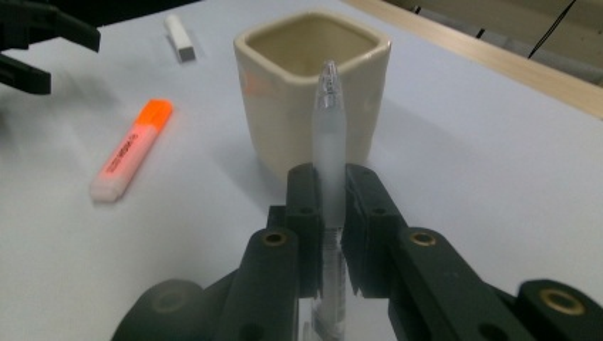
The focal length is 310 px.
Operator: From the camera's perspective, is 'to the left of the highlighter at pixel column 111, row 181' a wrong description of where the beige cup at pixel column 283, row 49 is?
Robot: yes
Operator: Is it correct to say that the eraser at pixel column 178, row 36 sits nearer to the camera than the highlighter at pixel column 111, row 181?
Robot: no
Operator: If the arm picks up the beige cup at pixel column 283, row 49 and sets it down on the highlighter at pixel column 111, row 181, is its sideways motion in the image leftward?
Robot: yes
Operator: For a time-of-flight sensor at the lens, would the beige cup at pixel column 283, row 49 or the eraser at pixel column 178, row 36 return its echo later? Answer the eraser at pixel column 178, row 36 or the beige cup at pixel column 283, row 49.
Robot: the eraser
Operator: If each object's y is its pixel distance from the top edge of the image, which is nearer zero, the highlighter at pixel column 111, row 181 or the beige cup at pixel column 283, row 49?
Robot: the beige cup
